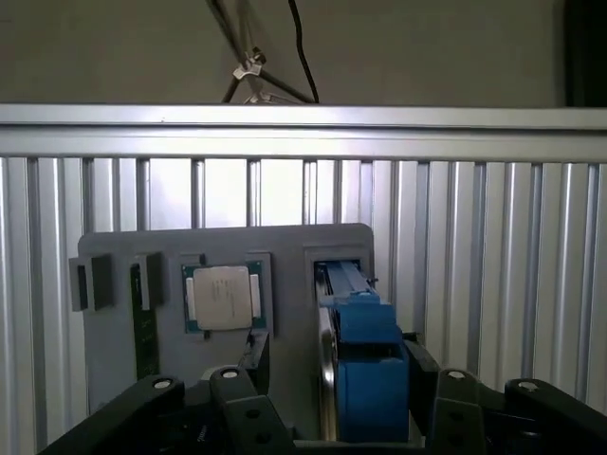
Estimate the camera's range to pixel (372, 97). Measure in meters. Number only.

1.035

What distance is pixel (524, 442) from the camera at? Measure in meters. Number only.

0.097

Estimate how far from the lens pixel (110, 117) is. Measure in meters. Number only.

0.262

Compared to pixel (205, 151), how much farther from the lens is pixel (208, 71)? Measure in meters. Number only.

0.785

In this picture, how far from the camera is pixel (229, 254)? Measure in meters. Number only.

0.256

Check whether the distance from the camera to pixel (506, 264) is below 0.5 m.

yes

Could you tell me how far apart pixel (524, 442) and pixel (372, 97) really are? Measure in meters. Number only.

1.041

